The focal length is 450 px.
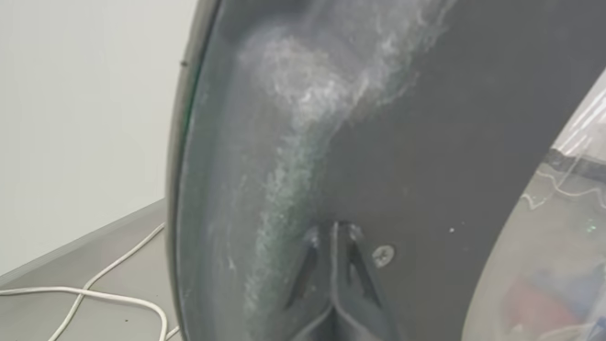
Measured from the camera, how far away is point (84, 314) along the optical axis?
0.82 m

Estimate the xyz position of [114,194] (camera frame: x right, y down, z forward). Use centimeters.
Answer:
(-37.7, 5.0, 95.2)

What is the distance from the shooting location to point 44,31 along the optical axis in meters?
0.76

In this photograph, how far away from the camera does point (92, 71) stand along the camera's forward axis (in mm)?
828

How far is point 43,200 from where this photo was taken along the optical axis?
86.7 cm

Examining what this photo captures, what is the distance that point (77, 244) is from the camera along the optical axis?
948 mm

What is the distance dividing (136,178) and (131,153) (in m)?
0.06

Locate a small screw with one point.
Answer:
(383, 255)

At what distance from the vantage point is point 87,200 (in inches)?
36.12

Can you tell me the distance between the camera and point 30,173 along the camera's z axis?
83.1cm

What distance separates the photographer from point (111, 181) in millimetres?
934

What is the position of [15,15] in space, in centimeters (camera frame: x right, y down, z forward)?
(-42.3, -22.8, 72.4)
